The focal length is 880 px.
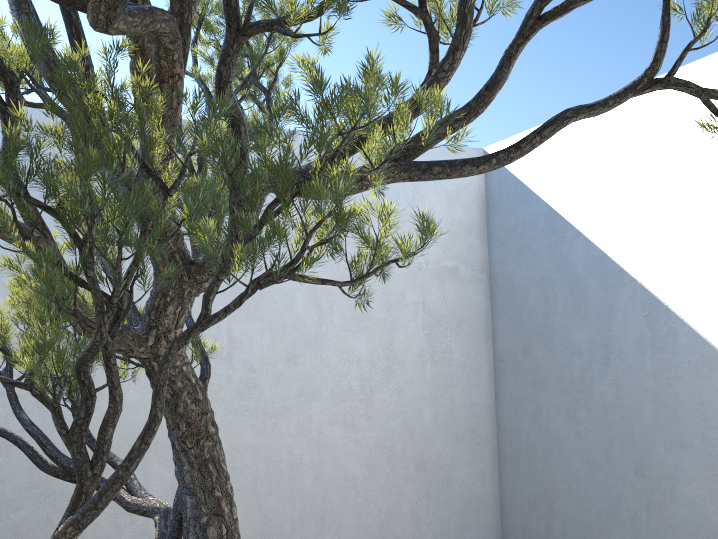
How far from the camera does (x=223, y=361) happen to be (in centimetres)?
510

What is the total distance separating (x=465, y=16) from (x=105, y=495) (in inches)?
37.2

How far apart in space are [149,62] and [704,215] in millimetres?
3627

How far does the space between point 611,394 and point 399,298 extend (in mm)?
1449

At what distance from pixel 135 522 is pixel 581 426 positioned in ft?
8.79

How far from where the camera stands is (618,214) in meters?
5.15

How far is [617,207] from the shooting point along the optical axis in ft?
16.9

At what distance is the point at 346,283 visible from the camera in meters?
1.31

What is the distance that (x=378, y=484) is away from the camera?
18.0 ft

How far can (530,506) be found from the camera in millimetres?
5678

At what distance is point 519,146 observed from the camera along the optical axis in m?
1.57

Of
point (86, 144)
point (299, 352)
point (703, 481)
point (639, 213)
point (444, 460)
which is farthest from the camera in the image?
point (444, 460)

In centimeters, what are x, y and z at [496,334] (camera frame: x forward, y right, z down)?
(605, 93, 44)

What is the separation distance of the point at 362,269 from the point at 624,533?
424cm

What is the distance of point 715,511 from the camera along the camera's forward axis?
448 centimetres

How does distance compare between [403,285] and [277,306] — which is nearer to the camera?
[277,306]

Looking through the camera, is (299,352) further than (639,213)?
Yes

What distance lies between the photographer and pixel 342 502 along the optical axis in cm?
536

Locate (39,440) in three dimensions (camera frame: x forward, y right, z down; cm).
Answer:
(224, -83, 44)

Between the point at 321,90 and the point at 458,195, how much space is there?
16.1 feet

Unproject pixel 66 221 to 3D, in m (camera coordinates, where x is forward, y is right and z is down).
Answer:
(1.35, -0.45, -0.07)

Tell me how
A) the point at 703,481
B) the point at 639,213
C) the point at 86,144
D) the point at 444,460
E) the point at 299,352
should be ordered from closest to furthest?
the point at 86,144
the point at 703,481
the point at 639,213
the point at 299,352
the point at 444,460

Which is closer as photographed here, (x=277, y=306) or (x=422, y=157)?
(x=277, y=306)
